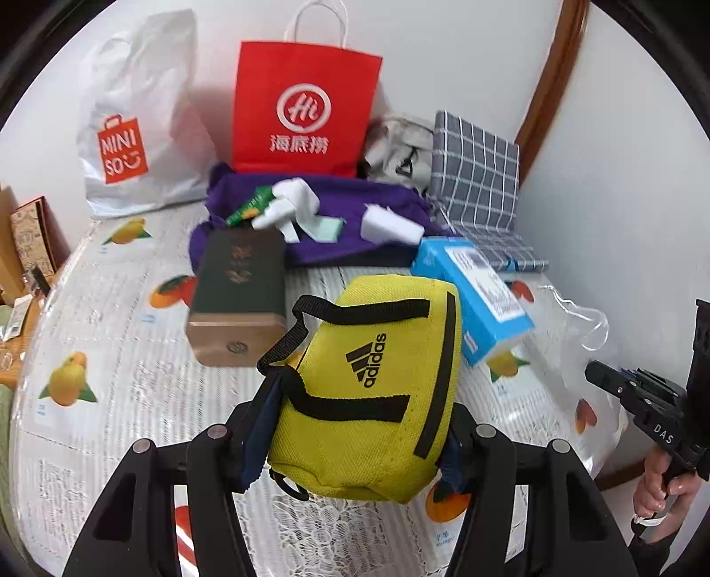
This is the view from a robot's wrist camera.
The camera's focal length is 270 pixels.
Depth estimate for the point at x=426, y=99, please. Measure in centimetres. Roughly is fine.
Maybe 46 centimeters.

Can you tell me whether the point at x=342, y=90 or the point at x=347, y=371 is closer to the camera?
The point at x=347, y=371 is nearer the lens.

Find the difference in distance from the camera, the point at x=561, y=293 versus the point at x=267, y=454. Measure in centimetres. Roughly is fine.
Roughly 47 centimeters farther from the camera.

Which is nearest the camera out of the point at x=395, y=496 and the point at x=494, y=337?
Should be the point at x=395, y=496.

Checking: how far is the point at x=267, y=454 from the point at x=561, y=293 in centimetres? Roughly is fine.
Around 76 centimeters, point to point.

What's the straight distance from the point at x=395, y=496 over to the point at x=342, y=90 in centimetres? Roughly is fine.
They're about 48 centimeters apart.

